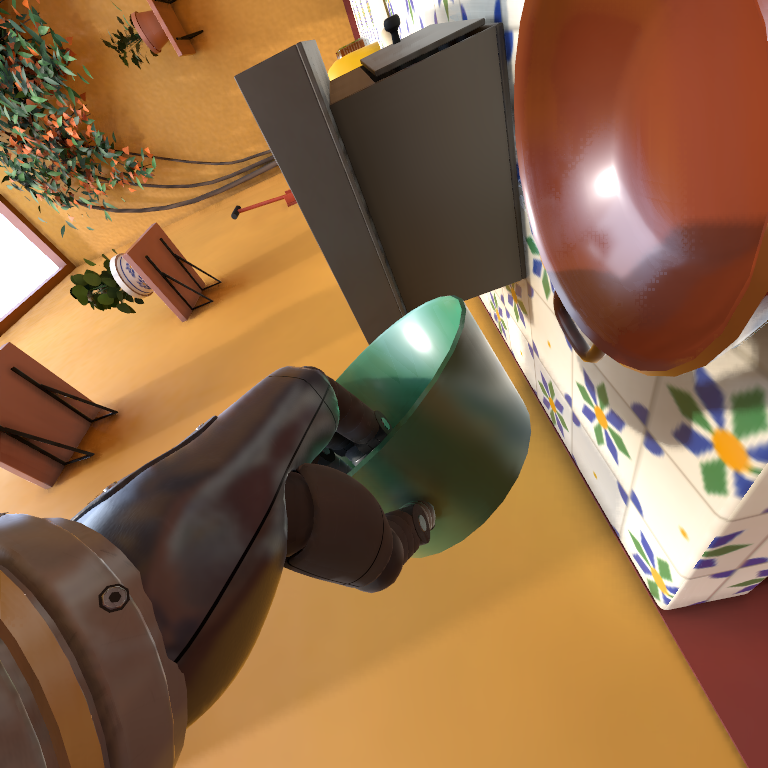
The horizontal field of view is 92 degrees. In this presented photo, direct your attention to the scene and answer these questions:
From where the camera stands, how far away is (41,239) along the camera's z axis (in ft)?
8.22

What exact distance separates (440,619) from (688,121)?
1.527 feet

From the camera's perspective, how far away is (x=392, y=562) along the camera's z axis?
0.398 ft

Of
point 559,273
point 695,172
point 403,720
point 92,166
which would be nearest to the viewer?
point 695,172

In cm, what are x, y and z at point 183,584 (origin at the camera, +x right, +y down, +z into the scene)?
(-3.5, 3.5, 6.4)

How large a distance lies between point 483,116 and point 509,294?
25.4 cm

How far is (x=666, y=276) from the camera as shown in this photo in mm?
168

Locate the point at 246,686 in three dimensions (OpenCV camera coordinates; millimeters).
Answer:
(-166, 364, 442)

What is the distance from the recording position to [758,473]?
0.574ft

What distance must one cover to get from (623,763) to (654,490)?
23.5 centimetres

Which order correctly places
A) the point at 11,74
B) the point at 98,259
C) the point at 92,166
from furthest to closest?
1. the point at 98,259
2. the point at 92,166
3. the point at 11,74

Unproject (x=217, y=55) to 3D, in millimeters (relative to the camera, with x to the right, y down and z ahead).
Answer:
(-911, -1798, 2010)

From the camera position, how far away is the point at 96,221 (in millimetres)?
2507

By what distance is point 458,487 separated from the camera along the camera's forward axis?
0.599ft

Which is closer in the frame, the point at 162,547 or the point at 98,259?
the point at 162,547

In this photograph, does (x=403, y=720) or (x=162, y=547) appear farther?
(x=403, y=720)

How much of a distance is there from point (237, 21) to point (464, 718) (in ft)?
9.38

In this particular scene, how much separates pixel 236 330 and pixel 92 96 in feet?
6.99

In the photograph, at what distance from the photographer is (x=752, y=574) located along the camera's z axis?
295 mm

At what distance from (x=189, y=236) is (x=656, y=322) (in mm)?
2456

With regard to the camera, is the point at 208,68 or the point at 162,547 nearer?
the point at 162,547

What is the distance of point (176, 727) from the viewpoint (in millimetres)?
59

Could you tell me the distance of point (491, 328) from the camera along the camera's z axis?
71.5cm
